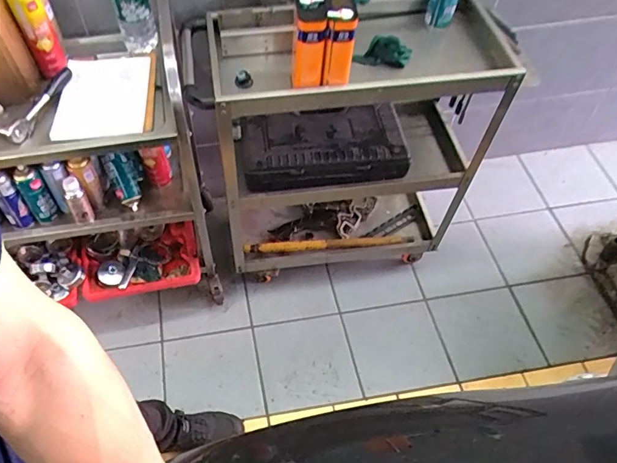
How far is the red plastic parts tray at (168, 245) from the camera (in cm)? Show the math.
Opposite edges: (80, 287), (201, 266)
Actual size across the view ≈ 38.9 cm
Size in the image = √((201 - 80)² + (287 - 266)²) = 123 px
Focal length ≈ 480 px
Distance from the camera = focal length · actual size / size in the image = 480 · 38.9 / 123 = 151.8 cm
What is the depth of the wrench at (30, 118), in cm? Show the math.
Opposite edges: (7, 138), (72, 75)
Actual size across the view ≈ 21.5 cm
Size in the image = √((72 - 7)² + (138 - 75)²) = 91 px
Distance from the camera = focal length · actual size / size in the image = 480 · 21.5 / 91 = 113.4 cm
